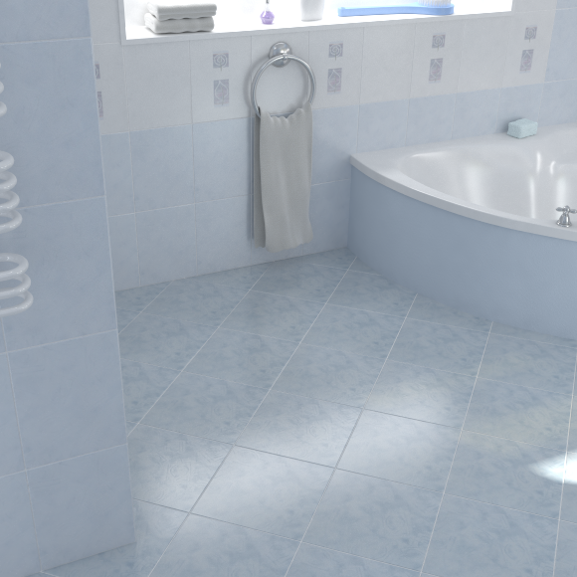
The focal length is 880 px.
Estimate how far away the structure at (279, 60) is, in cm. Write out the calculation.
Edges: (281, 41), (256, 116)
Actual span ≈ 31.6 cm
Span in pixels = √((281 - 256)² + (116 - 41)²) = 79 px
Depth = focal length · actual span / span in pixels = 880 · 31.6 / 79 = 352.0 cm
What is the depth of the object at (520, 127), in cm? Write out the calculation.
Edges: (507, 131), (538, 125)
Actual span ≈ 14.6 cm
Span in pixels = √((538 - 507)² + (131 - 125)²) = 32 px
Depth = focal length · actual span / span in pixels = 880 · 14.6 / 32 = 401.5 cm
